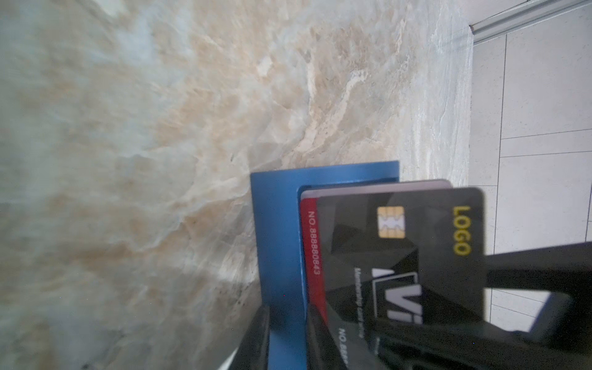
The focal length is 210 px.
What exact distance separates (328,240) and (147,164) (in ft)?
0.22

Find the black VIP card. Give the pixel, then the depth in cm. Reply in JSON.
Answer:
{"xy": [416, 256], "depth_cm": 7.5}

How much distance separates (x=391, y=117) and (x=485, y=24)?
49.9 centimetres

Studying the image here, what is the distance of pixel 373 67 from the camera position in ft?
0.50

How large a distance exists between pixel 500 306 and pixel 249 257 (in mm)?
704

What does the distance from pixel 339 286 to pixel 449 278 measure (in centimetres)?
3.9

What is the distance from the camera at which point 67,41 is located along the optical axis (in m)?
0.05

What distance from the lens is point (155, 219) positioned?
65mm

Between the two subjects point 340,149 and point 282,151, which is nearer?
point 282,151

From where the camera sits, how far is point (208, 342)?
0.08m

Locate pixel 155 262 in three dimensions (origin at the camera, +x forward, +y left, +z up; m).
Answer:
(0.065, 0.041, -0.020)

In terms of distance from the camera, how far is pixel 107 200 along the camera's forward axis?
5.7 centimetres

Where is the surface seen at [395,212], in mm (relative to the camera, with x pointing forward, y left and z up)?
(76, -40, -6)

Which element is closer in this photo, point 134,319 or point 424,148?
point 134,319

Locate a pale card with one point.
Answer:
(368, 187)

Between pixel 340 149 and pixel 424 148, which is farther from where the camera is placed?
pixel 424 148

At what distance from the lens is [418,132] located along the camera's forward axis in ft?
0.72

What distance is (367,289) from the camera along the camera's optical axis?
0.08 m

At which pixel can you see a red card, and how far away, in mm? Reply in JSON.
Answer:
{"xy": [312, 250], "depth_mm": 86}

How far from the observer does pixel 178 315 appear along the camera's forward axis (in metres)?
0.07
